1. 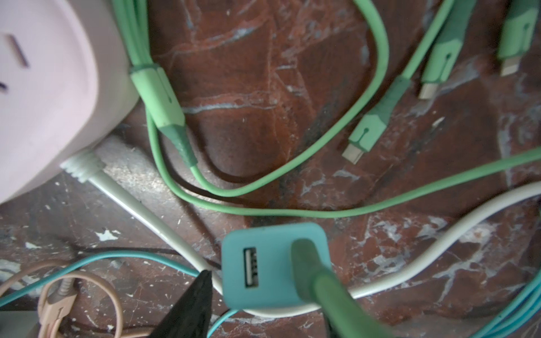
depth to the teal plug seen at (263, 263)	6.9 cm
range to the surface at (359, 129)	8.9 cm
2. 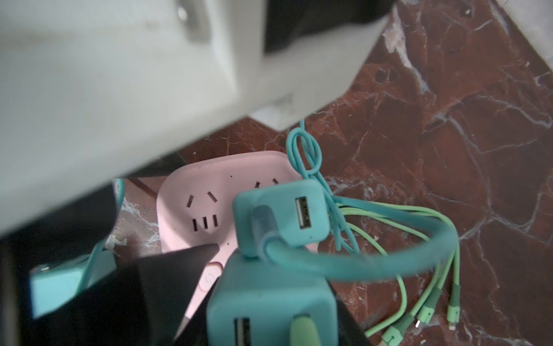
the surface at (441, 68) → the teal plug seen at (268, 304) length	23.6 cm
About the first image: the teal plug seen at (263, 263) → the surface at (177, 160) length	6.6 cm
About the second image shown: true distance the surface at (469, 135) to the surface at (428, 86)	5.9 cm
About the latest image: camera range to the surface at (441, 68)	17.9 cm
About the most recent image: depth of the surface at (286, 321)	5.8 cm
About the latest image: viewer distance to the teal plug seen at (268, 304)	5.8 cm
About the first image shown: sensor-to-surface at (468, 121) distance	9.4 cm
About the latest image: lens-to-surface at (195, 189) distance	12.1 cm
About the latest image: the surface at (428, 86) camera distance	17.7 cm
